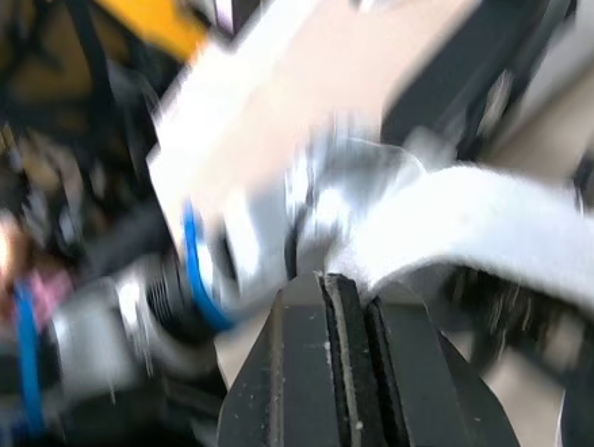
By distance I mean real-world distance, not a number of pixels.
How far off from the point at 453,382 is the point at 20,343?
0.279 m

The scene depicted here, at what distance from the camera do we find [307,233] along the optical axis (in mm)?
238

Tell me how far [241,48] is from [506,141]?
1.642ft

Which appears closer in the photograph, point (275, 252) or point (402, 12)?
point (275, 252)

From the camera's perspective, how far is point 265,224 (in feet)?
0.847

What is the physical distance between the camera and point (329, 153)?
0.753 feet

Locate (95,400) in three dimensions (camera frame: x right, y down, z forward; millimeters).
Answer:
(-106, 93, 273)

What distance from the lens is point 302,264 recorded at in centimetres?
24.5

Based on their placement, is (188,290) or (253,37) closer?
(188,290)

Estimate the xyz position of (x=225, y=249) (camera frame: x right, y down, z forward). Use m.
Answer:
(-0.036, 0.014, 0.268)

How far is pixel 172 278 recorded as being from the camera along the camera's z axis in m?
0.280

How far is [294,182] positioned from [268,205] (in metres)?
0.022

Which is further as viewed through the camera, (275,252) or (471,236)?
(275,252)

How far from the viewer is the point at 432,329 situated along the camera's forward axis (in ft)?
0.230

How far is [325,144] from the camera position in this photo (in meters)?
0.233

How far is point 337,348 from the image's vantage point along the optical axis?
0.066m

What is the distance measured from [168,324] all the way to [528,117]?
218 millimetres
